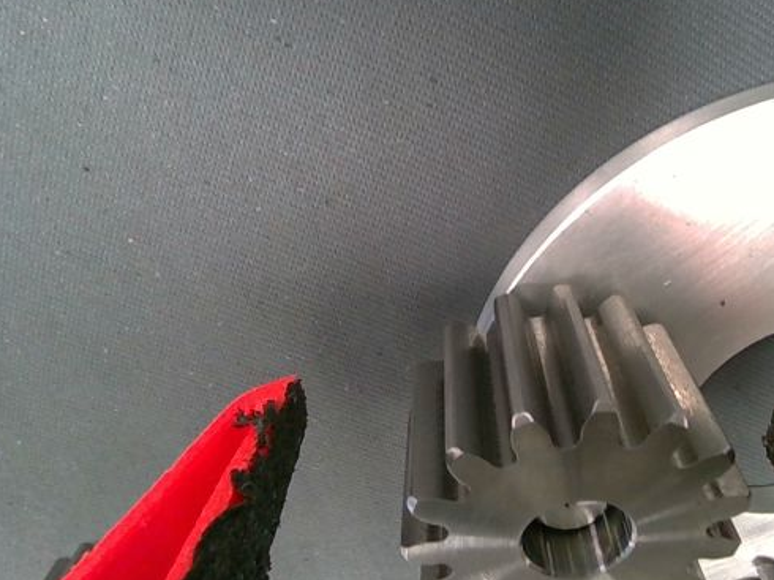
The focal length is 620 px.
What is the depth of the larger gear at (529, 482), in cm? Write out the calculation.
True size ~ 4.7 cm
Edge pixels: (402, 554), (698, 387)
Size in pixels = sqrt((698 - 402)**2 + (554 - 387)**2) = 340 px
Depth = focal length * true size / size in pixels = 620 * 4.7 / 340 = 8.6 cm
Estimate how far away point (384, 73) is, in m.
0.094
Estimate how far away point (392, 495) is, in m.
0.136
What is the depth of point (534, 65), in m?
0.095
